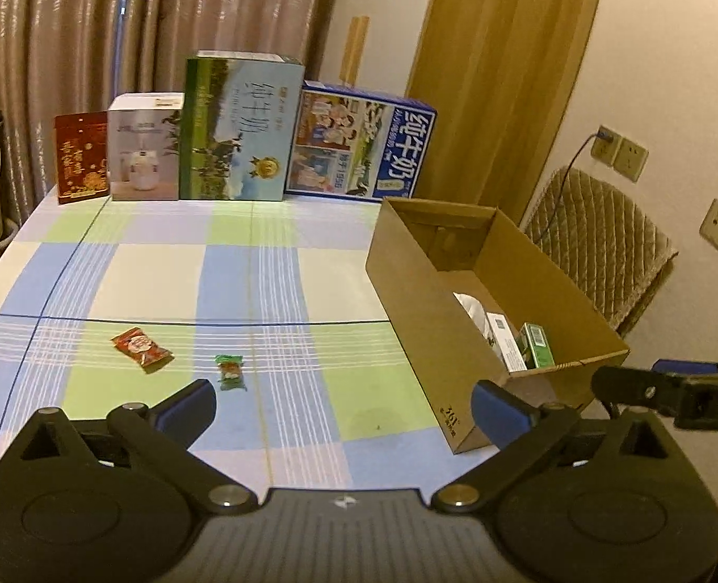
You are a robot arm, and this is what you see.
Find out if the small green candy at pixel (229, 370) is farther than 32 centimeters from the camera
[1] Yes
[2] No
1
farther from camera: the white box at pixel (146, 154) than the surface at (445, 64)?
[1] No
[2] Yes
1
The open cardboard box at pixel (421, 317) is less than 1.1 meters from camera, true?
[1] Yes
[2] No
1
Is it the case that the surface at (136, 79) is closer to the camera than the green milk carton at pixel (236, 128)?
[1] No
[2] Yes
1
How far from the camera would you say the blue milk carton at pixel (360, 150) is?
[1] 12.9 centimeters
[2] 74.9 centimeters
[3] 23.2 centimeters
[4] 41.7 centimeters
2
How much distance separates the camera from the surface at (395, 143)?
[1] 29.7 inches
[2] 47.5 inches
1
